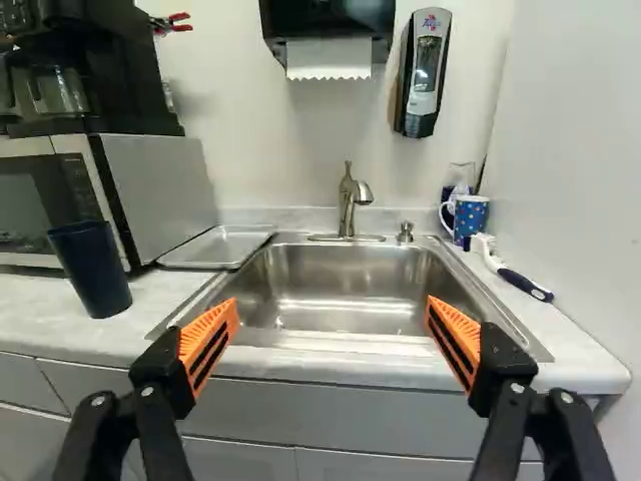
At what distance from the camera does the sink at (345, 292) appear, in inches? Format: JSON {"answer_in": 31.9}
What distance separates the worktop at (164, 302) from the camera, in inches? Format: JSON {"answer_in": 19.0}
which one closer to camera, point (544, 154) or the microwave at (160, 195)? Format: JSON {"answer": "point (544, 154)"}
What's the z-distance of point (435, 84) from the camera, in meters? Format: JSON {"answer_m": 0.639}
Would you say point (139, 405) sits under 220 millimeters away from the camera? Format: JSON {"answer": true}
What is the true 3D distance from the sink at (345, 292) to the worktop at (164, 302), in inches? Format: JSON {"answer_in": 20.0}
